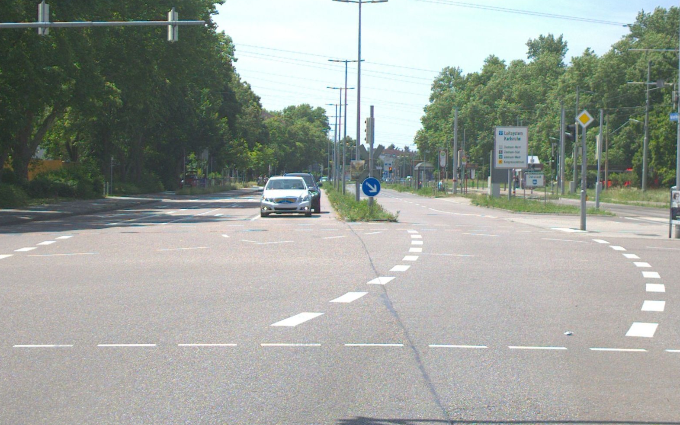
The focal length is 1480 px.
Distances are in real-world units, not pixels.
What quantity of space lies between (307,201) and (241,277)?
3153 cm

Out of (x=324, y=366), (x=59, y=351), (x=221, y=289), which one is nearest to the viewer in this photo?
(x=324, y=366)

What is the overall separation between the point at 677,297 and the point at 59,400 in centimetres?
1130

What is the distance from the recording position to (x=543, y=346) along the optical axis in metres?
13.1

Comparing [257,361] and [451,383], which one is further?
[257,361]

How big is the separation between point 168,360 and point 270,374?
1111 mm

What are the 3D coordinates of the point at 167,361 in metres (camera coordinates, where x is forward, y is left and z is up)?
(11.79, 1.37, -1.17)

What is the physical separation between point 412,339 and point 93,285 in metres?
7.29

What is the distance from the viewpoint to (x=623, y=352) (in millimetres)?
12817

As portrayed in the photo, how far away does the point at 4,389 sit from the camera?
33.5 ft

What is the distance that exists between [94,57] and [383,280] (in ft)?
166

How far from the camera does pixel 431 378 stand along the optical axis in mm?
10860

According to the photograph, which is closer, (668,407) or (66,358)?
(668,407)

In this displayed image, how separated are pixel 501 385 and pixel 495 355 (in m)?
1.71

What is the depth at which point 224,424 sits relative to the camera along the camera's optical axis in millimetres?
8826

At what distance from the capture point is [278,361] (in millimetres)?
11938

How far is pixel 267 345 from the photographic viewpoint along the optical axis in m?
12.7

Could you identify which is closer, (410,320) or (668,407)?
(668,407)

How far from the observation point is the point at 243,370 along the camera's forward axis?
11269 millimetres

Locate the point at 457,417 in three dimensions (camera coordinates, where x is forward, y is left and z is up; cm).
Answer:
(909, -72, -125)

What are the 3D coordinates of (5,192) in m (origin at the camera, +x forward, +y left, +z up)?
(62.18, 14.00, 0.84)

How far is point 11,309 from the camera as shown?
53.3 feet

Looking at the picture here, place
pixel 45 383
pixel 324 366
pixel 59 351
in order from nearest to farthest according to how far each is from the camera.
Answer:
pixel 45 383 < pixel 324 366 < pixel 59 351
